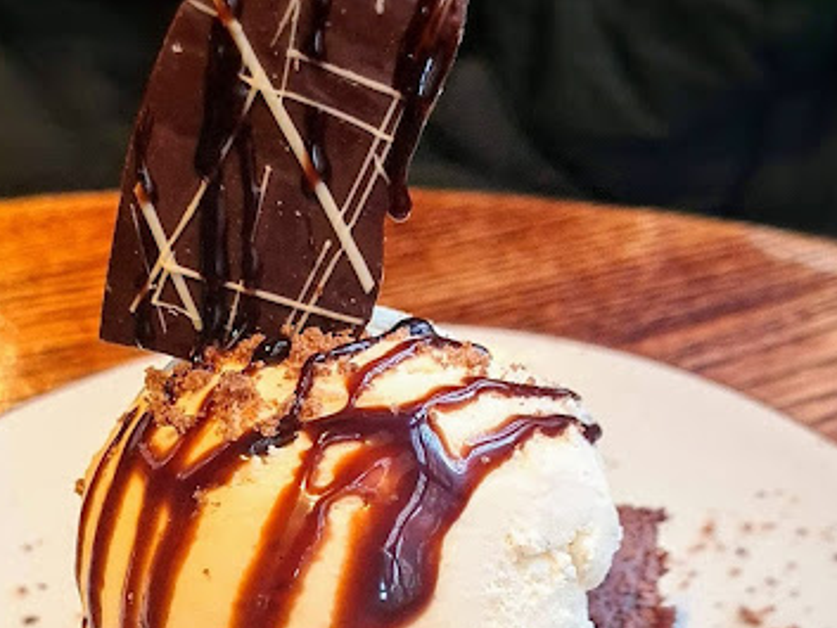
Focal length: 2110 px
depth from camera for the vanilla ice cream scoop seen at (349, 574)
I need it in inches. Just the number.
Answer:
9.5
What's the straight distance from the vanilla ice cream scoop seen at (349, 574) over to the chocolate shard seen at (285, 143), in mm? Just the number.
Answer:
51
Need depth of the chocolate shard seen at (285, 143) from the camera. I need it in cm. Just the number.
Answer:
24.6
